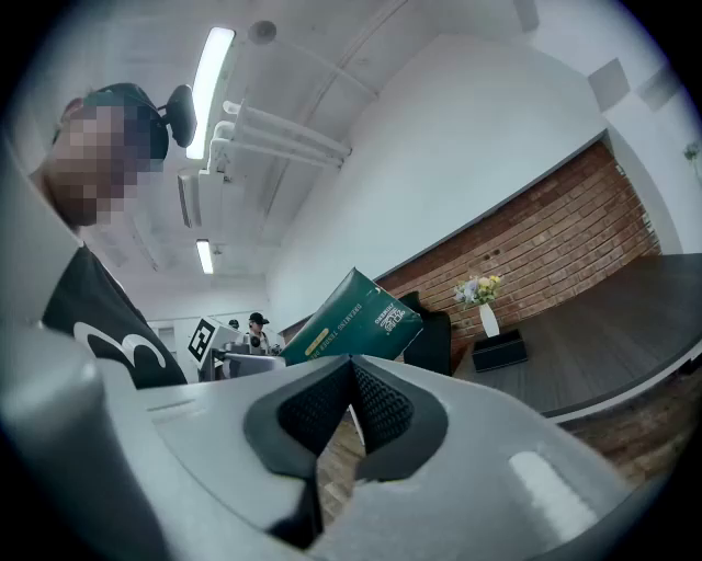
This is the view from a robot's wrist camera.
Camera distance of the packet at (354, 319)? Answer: 0.136 metres.
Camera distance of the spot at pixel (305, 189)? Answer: 2.089 metres.
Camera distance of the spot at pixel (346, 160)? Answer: 1.548 metres.
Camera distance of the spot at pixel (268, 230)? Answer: 2.570 metres.
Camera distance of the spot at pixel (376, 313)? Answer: 0.132 metres.
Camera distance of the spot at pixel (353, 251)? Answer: 1.507 metres.
